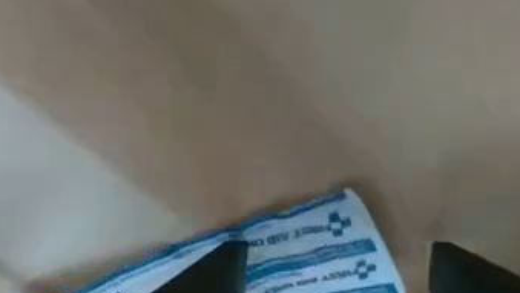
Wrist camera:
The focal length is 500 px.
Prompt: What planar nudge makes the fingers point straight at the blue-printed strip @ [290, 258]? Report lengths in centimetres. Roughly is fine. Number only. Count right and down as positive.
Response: [-1, +0]

